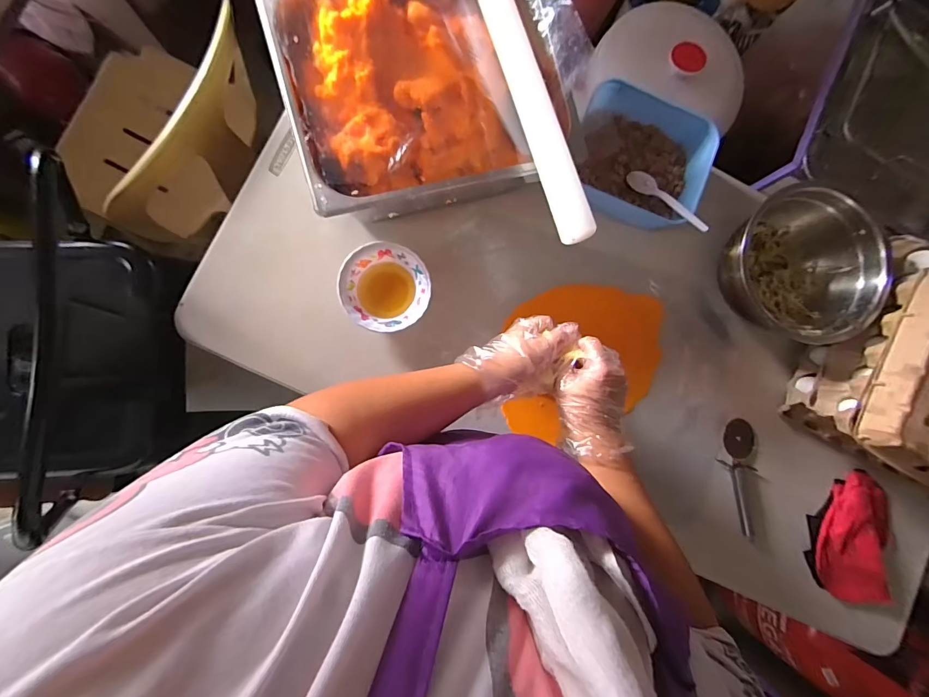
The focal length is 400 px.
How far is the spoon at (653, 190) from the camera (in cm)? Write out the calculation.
Opposite edges: (626, 175), (708, 226)
Actual span across the view ≈ 14.0 cm
Span in pixels = √((708 − 626)² + (226 − 175)²) = 97 px
Distance = focal length × actual span ÷ span in pixels = 400 × 14.0 ÷ 97 = 57.7 cm
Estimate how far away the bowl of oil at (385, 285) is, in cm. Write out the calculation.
Opposite edges: (337, 287), (431, 287)
Actual span across the view ≈ 13.5 cm
Span in pixels = 431 − 337 = 94 px
Distance = focal length × actual span ÷ span in pixels = 400 × 13.5 ÷ 94 = 57.4 cm
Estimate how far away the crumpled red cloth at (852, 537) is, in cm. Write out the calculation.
Opposite edges: (854, 469), (856, 604)
Actual span across the view ≈ 21.1 cm
Span in pixels = √((856 − 854)² + (604 − 469)²) = 135 px
Distance = focal length × actual span ÷ span in pixels = 400 × 21.1 ÷ 135 = 62.5 cm
